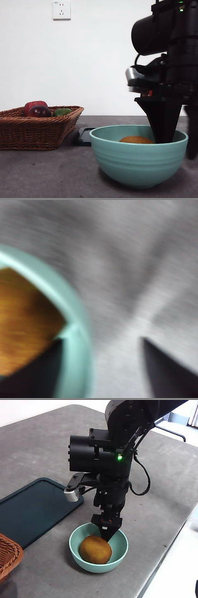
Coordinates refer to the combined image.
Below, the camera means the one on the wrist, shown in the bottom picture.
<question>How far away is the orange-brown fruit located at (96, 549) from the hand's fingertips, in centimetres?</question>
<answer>36.4 centimeters</answer>
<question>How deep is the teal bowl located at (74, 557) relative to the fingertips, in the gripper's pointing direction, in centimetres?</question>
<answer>31.7 centimeters</answer>
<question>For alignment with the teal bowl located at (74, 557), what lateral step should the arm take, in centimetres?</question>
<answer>left 6.5 centimeters</answer>
